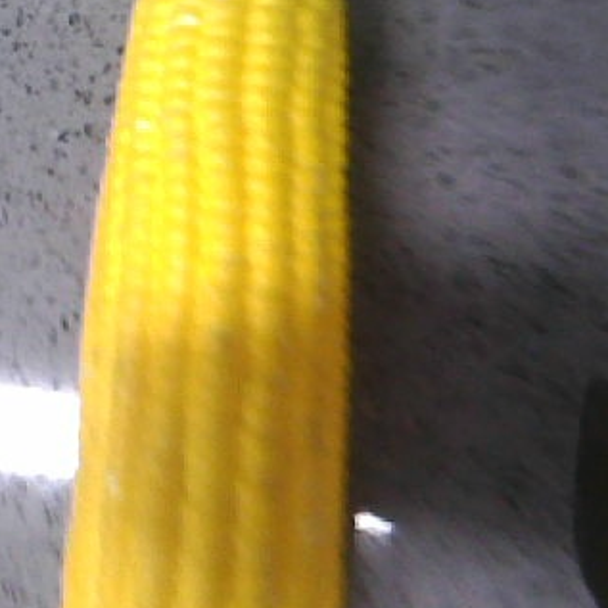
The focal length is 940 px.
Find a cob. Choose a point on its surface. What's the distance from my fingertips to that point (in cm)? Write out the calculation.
Where the fingertips would meet: pixel (290, 492), depth ≈ 11.7 cm
Cob: pixel (206, 541), depth ≈ 15.2 cm
Ahead = object depth - fingertip depth = 15.2 - 11.7 = 3.5 cm
Right of the fingertips ≈ -1.3 cm
Down from the fingertips ≈ 1.7 cm
Distance = √(ahead² + right² + down²) = √(3.5² + (-1.3)² + 1.7²) = 4.1 cm
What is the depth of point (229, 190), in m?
0.16
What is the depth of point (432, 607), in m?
0.19
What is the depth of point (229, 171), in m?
0.16
